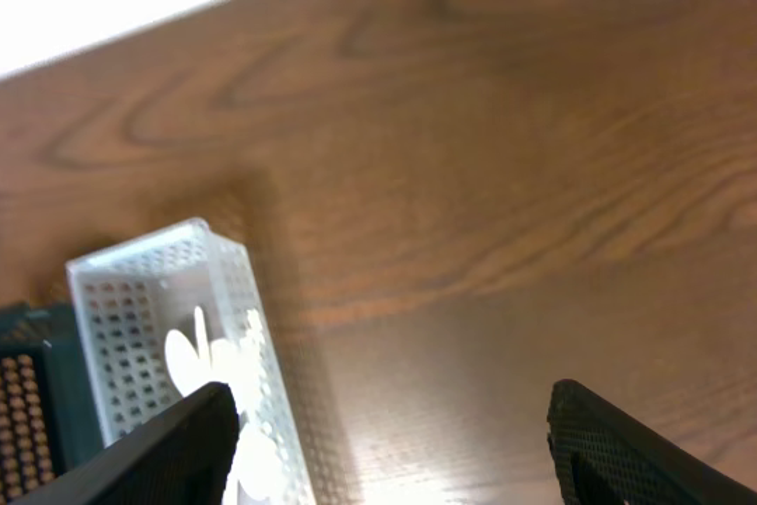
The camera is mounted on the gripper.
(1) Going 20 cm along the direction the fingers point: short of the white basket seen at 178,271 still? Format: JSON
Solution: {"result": true}
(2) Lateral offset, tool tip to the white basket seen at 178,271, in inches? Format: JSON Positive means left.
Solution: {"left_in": 7.9}
